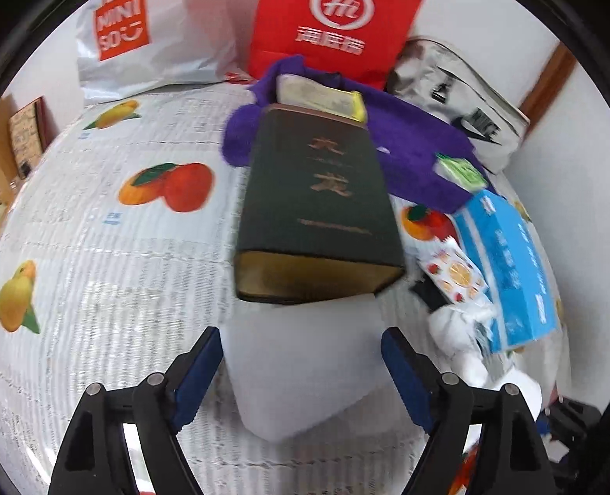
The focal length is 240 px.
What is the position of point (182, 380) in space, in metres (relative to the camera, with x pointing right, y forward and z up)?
(-0.042, 0.065, -0.045)

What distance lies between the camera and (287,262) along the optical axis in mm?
94

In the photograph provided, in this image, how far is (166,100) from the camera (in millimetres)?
228

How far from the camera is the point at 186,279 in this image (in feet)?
0.432

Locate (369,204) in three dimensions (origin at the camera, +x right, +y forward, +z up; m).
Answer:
(0.031, 0.110, 0.021)

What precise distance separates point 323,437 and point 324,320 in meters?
0.070

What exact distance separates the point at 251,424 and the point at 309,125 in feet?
0.566

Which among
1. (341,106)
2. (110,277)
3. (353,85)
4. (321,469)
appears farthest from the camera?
(353,85)

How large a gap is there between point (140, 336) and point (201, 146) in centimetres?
16.9

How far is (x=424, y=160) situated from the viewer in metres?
0.277

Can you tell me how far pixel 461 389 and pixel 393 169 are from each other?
0.593ft

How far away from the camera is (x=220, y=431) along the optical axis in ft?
0.302

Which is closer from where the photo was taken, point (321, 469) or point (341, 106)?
point (321, 469)

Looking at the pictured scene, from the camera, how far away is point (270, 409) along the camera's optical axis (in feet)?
0.310

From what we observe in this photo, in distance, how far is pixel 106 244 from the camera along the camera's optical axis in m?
0.126

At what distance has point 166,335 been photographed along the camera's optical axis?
4.39 inches

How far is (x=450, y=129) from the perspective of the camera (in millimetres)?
328

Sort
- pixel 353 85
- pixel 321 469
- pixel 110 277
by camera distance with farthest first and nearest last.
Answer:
pixel 353 85
pixel 110 277
pixel 321 469

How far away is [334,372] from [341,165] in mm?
104

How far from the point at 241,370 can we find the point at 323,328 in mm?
44

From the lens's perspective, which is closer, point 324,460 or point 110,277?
point 324,460

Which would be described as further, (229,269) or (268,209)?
(229,269)

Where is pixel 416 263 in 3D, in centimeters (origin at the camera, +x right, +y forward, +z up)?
(9.4, 18.5, -1.2)
